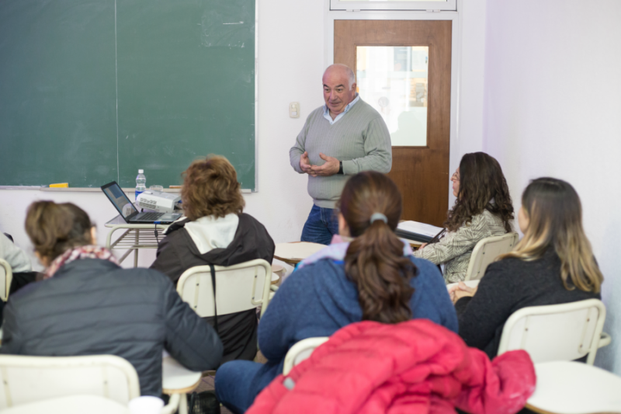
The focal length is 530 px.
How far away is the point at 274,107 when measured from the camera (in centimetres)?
418

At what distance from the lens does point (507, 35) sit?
351 cm

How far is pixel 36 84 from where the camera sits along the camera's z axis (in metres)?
4.05

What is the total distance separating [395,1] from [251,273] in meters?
2.93

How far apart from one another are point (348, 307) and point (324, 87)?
236 centimetres

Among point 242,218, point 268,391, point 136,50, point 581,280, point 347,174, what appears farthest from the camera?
point 136,50

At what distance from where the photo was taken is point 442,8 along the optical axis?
4.11m

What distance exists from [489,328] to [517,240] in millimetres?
984

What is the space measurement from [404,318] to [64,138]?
367 cm

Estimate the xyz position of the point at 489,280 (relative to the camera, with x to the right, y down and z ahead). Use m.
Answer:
(0.53, 0.22, 1.59)

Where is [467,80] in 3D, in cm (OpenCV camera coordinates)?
(123, -99, 417)

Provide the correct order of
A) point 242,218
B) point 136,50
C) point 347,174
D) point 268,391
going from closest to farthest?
1. point 268,391
2. point 242,218
3. point 347,174
4. point 136,50

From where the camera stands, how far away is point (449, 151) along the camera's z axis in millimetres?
4254

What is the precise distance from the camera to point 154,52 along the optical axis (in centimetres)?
409

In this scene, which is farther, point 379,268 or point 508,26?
point 508,26

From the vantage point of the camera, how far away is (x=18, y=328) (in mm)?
1188

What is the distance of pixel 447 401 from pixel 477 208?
1440 mm

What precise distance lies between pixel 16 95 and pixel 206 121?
4.74ft

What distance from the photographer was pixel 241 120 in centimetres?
418

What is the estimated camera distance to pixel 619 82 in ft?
6.28

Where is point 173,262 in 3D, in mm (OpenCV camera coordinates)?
(-497, 200, 1933)

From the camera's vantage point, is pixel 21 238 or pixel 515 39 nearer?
pixel 515 39

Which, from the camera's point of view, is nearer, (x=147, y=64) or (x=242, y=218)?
(x=242, y=218)
